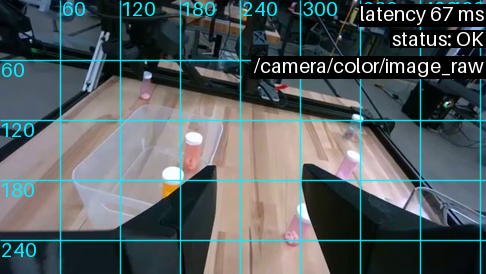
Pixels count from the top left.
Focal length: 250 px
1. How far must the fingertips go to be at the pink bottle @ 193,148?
Estimated at 276 mm.
